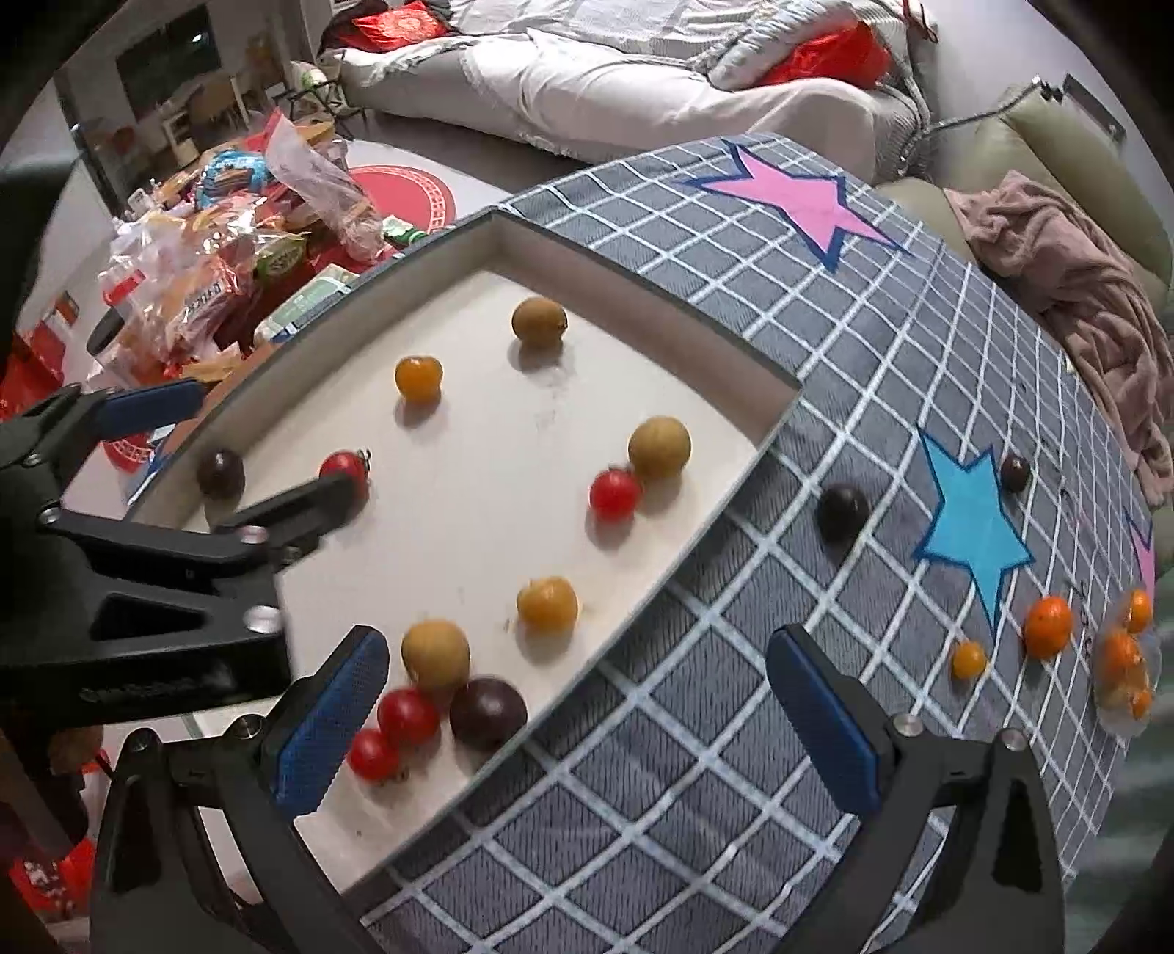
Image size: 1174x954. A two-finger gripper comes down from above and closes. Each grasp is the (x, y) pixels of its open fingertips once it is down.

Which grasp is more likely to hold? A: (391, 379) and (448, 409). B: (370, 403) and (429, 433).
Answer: A

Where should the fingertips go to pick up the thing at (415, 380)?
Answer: [[397, 412], [451, 368]]

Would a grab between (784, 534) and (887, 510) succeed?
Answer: Yes

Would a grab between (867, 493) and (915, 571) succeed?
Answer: No

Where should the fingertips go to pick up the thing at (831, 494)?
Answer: [[811, 473], [863, 556]]

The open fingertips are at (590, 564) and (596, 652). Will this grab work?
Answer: No

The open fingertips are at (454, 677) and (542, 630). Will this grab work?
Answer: No

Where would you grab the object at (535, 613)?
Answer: [[547, 652], [547, 564]]

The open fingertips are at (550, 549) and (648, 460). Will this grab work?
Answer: No

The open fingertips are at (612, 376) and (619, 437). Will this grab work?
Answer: No

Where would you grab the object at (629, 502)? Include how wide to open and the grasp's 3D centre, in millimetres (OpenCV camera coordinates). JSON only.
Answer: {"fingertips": [[583, 459], [650, 542]], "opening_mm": 46, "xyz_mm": [16, -1, 187]}

